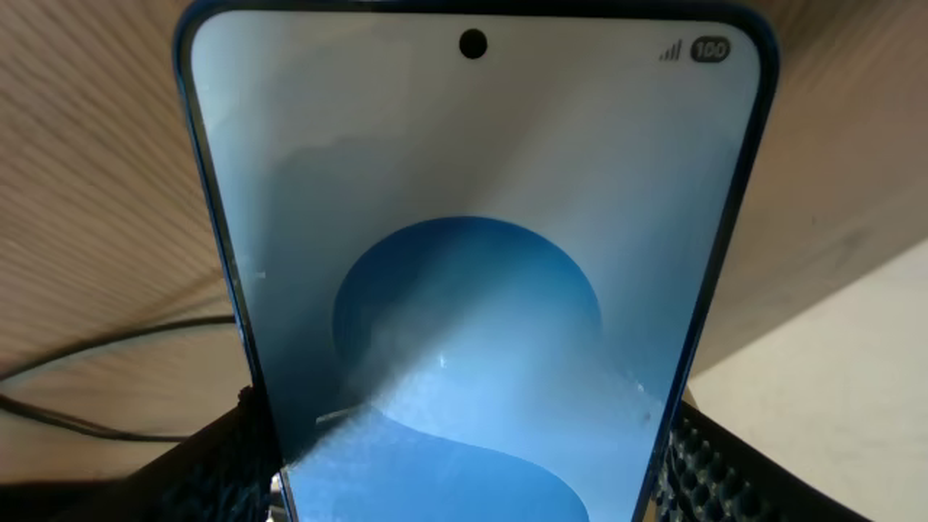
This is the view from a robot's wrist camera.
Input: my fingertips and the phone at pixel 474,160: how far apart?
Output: It measures 2.2 inches.
